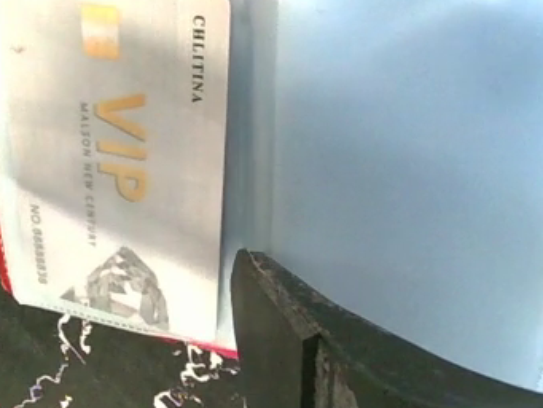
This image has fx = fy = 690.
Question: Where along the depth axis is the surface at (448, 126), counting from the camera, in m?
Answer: Close to 0.126 metres.

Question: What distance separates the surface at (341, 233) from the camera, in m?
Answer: Estimated at 0.142 metres.

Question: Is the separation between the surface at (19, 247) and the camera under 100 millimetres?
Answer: No.

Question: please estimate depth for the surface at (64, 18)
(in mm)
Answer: Depth: 137 millimetres.

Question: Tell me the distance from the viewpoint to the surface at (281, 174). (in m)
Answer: Depth: 0.141 metres.

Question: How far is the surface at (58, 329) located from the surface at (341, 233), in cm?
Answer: They're about 10.5 centimetres apart.

